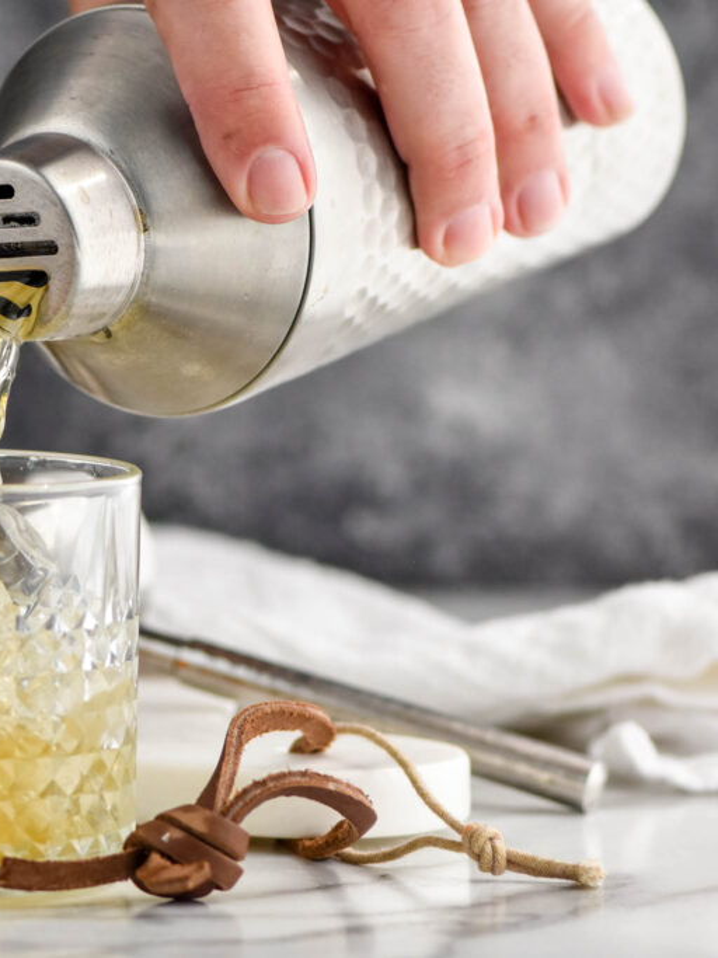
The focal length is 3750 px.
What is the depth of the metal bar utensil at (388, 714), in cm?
87.2
